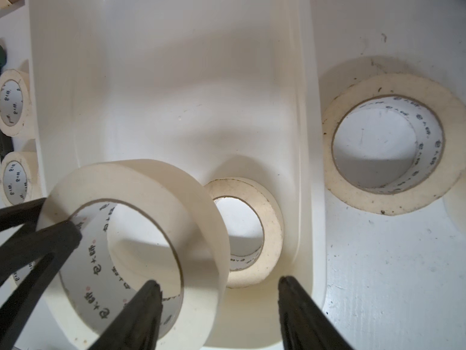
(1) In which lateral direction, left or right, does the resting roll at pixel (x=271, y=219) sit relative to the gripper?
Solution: It's right for the resting roll at pixel (x=271, y=219).
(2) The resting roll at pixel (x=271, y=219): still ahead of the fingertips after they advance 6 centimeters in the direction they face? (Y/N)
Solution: Y
